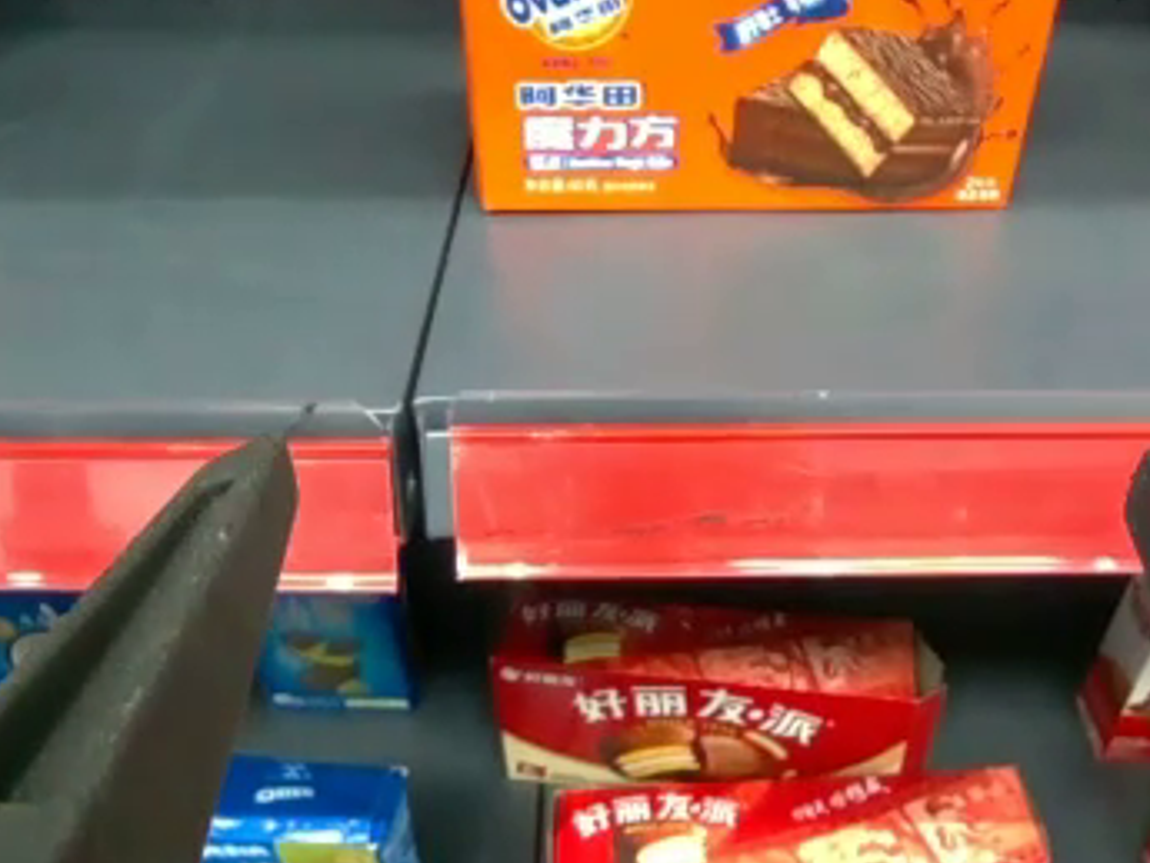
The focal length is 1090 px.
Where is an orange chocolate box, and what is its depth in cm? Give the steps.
Pixel: (755, 61)
Opposite edges: (468, 61), (1045, 61)
Size in pixels = 1045 − 468 = 577 px
Actual size ≈ 15.4 cm
Depth = focal length × actual size / size in pixels = 1090 × 15.4 / 577 = 29.1 cm
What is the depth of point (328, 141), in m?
0.36
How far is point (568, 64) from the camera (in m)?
0.29
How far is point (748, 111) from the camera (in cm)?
29.7
